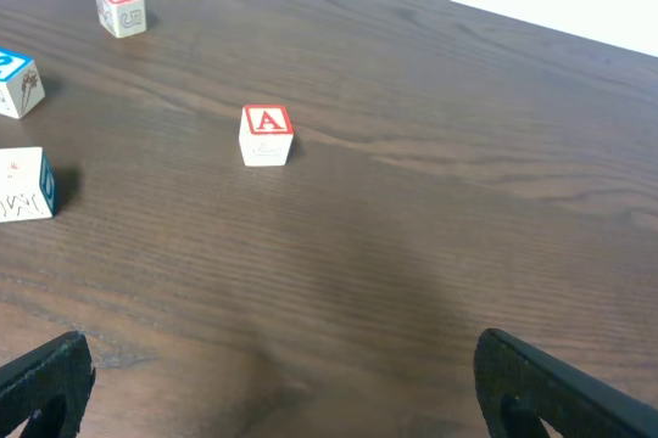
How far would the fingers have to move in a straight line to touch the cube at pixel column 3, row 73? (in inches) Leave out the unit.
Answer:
10.2
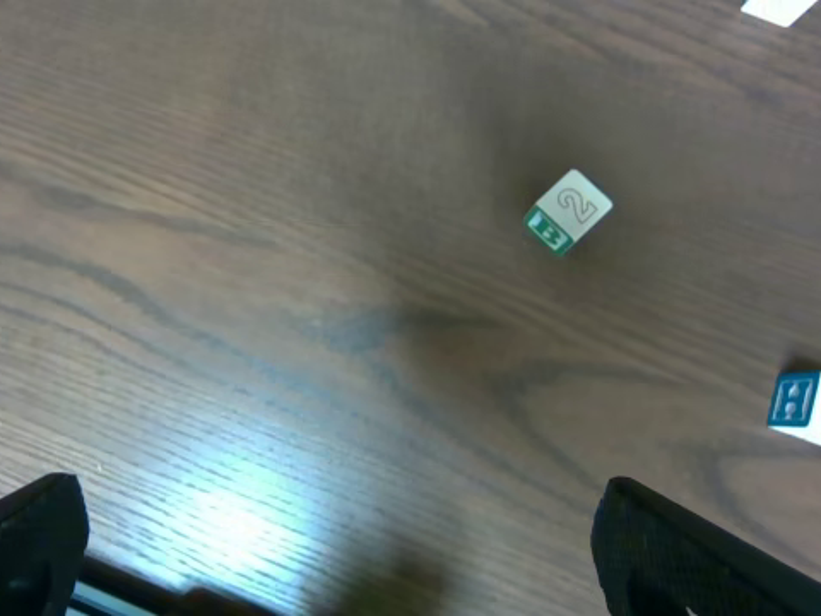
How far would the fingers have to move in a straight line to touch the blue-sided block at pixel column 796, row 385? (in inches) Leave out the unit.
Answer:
12.2
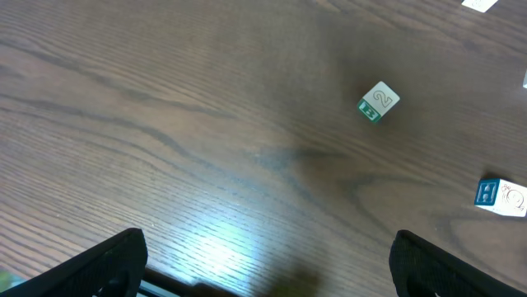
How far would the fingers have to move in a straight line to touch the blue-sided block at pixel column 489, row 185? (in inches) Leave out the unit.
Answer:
12.2
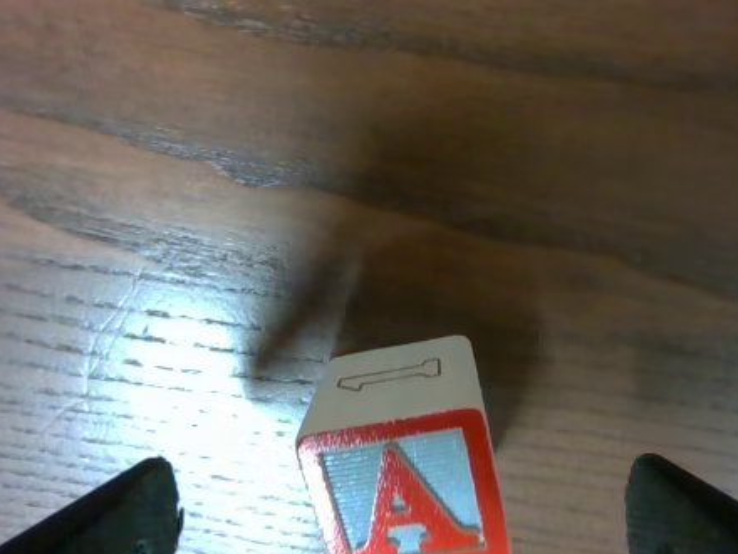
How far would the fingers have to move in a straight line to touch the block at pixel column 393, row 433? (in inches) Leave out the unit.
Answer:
0.8
